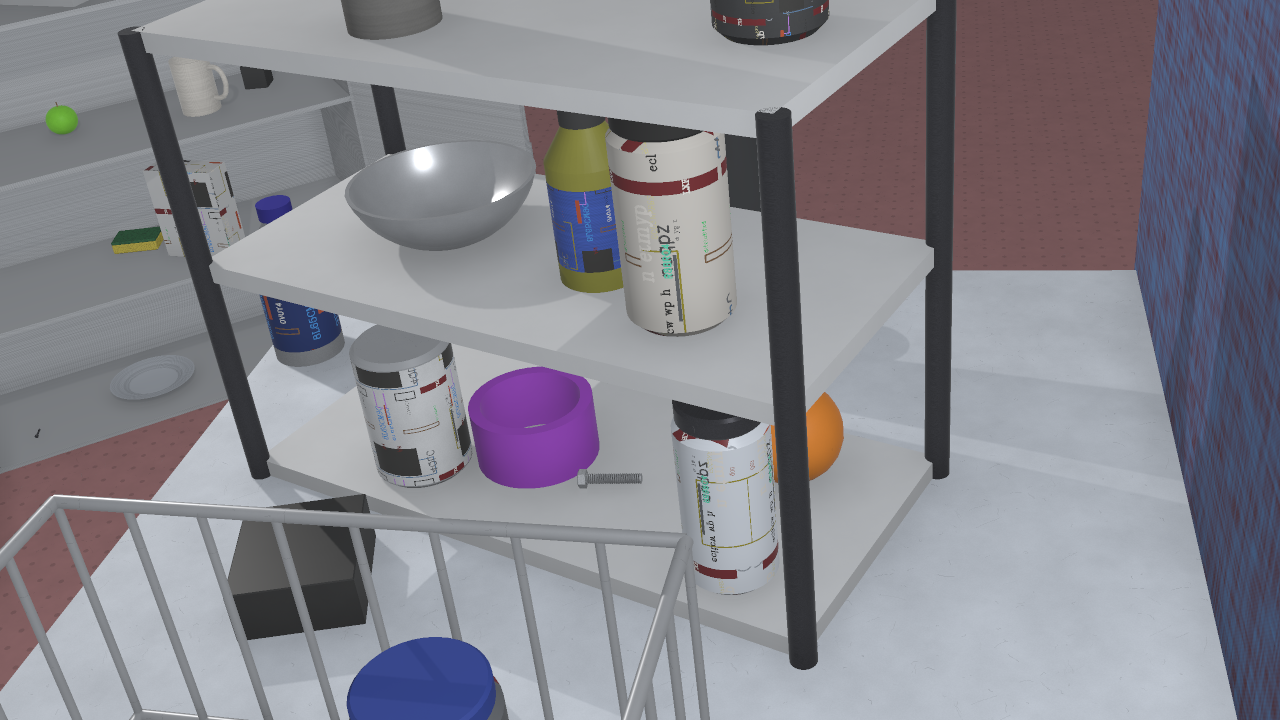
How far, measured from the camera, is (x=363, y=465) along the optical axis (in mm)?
1082

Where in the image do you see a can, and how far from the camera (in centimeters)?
(411, 406), 100.7 centimeters

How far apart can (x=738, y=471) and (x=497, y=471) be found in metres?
0.25

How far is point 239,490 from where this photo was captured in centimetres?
109.5

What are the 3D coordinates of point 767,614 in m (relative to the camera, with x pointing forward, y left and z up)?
(0.891, -0.081, -0.162)

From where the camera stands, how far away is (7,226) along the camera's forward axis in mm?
2958

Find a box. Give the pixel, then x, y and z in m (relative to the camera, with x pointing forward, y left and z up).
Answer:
[315,569], at (0.936, 0.217, -0.140)

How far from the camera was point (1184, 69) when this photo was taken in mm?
1004

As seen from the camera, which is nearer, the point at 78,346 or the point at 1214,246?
the point at 1214,246

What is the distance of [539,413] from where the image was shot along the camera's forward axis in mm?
1100

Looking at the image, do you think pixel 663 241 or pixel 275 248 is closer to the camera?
pixel 663 241

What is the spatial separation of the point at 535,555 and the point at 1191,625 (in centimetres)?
42.8

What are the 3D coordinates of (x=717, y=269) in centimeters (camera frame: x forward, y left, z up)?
(83.6, -4.6, 5.4)

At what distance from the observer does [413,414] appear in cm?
101.1

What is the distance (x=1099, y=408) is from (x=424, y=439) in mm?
512

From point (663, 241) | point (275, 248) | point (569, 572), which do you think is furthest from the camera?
point (275, 248)

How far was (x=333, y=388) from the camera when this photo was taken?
3.982 ft

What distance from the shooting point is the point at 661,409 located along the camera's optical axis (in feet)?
3.63

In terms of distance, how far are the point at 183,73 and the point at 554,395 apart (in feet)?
6.52
